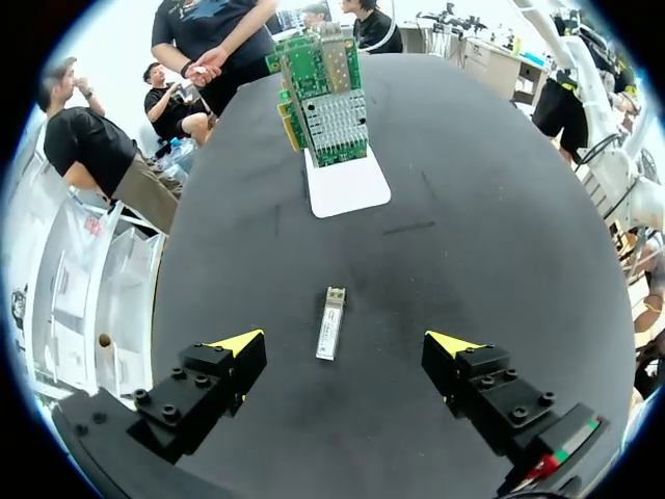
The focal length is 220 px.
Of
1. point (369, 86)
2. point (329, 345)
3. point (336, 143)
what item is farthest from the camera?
point (369, 86)

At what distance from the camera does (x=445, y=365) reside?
75mm

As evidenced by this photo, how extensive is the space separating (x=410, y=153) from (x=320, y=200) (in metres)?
0.13

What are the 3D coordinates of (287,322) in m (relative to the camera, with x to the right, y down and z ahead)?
(-0.047, 0.057, 0.172)

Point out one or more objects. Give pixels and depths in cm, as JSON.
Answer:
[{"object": "stand", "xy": [348, 187], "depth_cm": 22.2}, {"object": "module", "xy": [330, 323], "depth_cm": 15.9}]

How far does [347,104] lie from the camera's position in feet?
0.47

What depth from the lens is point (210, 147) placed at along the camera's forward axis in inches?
13.14

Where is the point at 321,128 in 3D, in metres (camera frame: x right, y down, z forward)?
(-0.018, -0.104, 0.159)

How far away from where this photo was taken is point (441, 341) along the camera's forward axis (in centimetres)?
8.7

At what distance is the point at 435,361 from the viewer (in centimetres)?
8.4

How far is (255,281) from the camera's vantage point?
19.3cm

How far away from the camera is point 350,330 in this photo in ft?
0.54

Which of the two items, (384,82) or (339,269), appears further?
(384,82)

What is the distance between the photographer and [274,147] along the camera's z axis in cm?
28.3

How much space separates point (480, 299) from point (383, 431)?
0.437 ft

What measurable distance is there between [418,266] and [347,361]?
0.10 metres

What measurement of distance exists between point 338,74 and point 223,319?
0.748 ft

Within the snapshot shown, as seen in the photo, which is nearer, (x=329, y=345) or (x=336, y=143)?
(x=329, y=345)
